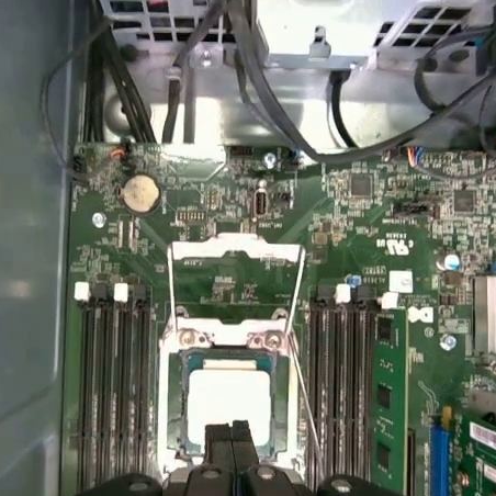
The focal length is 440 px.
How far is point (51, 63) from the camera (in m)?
0.215
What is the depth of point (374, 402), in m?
0.228
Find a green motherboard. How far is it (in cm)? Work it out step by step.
Pixel: (224, 263)
Opposite edges: (66, 325), (493, 338)
Size in pixels = sqrt((493 - 66)**2 + (338 - 325)**2) = 427 px
Actual size ~ 22.7 cm
Distance from the camera = focal length * actual size / size in pixels = 440 * 22.7 / 427 = 23.4 cm
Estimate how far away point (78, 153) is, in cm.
24.5
